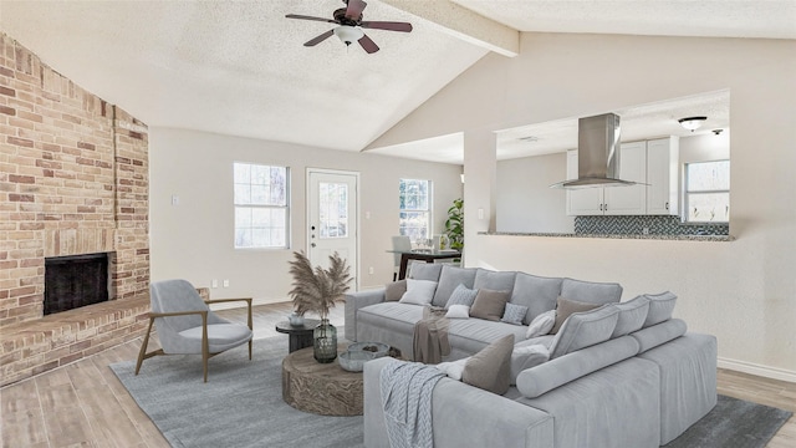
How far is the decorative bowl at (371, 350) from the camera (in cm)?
332.6
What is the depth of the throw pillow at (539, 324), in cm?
339.5
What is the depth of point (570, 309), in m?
3.371
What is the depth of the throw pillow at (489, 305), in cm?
404.7
